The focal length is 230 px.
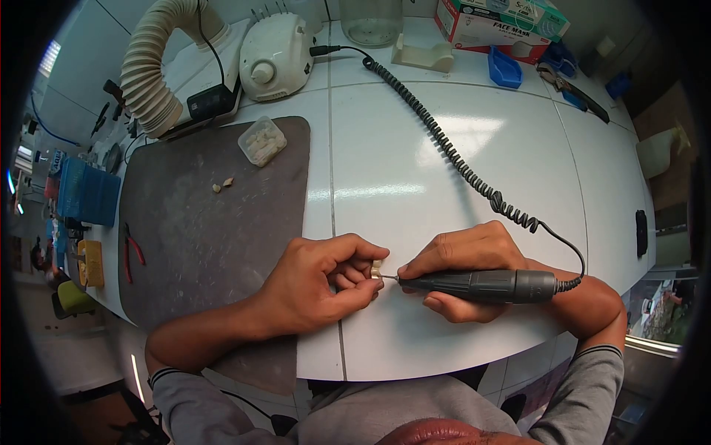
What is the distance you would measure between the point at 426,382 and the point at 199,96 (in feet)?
1.902

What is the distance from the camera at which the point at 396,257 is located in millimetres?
247

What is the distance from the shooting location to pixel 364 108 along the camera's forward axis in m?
0.280

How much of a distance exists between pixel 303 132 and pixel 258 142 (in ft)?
0.207

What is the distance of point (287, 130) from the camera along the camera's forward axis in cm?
28.0

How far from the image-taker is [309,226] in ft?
0.857

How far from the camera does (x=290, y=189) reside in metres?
0.269

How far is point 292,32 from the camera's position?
229 mm

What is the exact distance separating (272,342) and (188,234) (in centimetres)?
20.2

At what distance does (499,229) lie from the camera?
174 millimetres

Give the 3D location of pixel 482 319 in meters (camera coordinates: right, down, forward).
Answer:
(0.109, 0.090, 0.162)

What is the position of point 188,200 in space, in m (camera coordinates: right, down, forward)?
(-0.264, -0.024, 0.281)

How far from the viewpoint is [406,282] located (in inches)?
7.93

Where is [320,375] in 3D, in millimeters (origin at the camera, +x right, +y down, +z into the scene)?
(-50, 209, 242)

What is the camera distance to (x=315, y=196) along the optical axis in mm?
267

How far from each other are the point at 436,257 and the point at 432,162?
0.132m

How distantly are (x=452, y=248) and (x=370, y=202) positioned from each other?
119 mm
